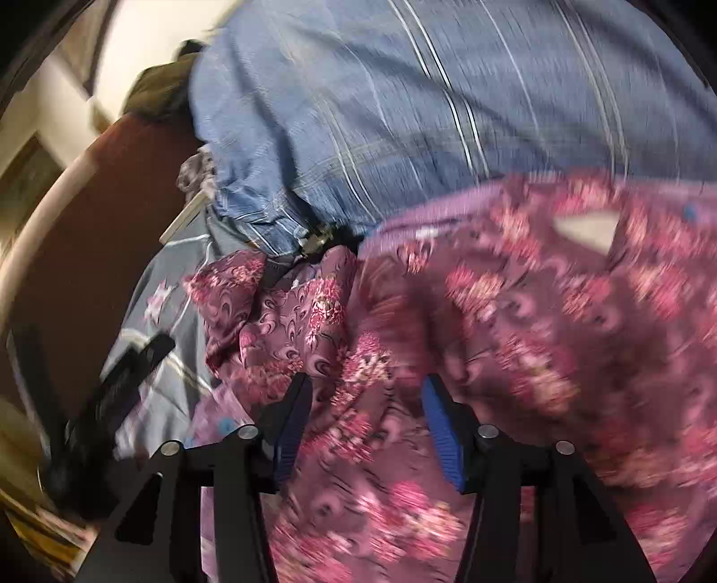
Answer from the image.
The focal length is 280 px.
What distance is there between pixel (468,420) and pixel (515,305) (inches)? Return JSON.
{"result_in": 5}
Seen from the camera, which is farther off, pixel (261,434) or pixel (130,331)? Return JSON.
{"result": "pixel (130,331)"}
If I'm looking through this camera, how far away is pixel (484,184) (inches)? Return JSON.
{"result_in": 9}
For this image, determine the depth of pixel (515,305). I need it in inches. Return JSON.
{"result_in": 7}
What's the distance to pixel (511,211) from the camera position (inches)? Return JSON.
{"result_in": 8}
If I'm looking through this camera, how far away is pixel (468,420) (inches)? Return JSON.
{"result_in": 3}
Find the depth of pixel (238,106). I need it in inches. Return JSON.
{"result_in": 11}
